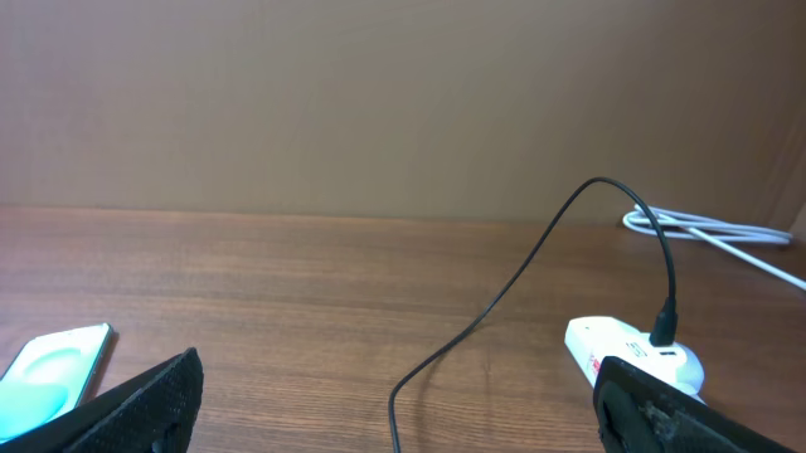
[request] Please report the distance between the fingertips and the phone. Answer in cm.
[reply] Around 37.7 cm, I'd say.
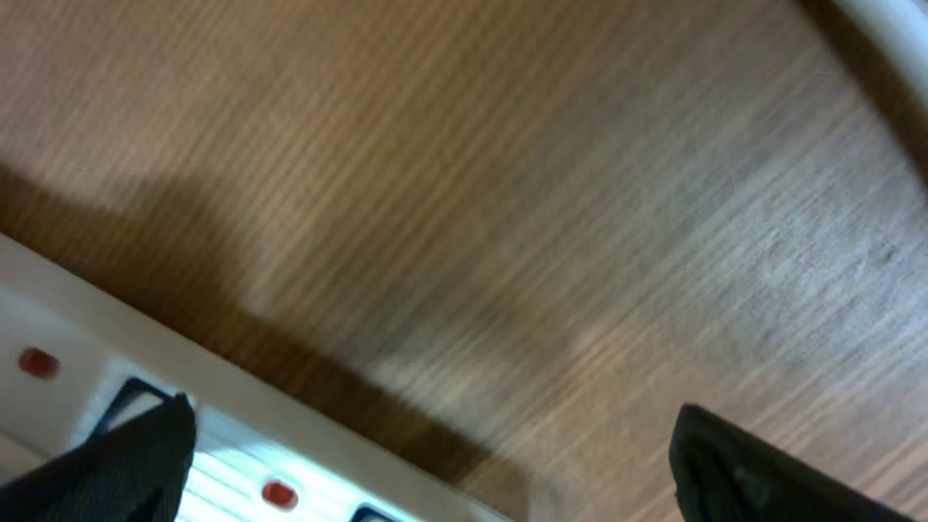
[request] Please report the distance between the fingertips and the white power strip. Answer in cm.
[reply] Around 8.5 cm, I'd say.
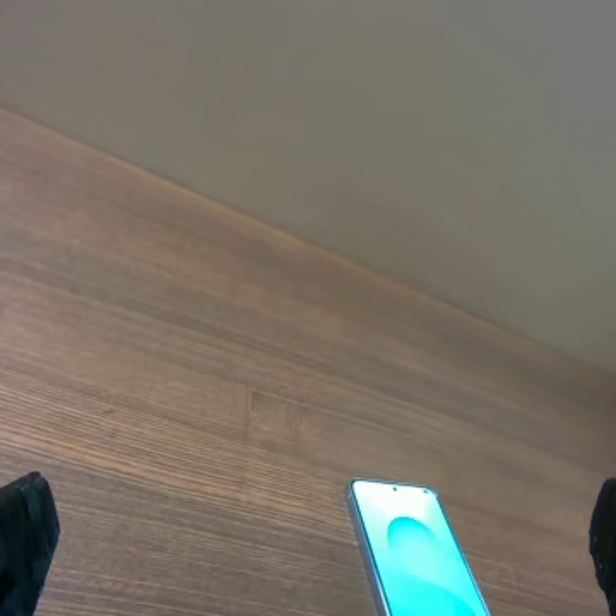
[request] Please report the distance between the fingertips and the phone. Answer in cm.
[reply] Around 25.8 cm, I'd say.
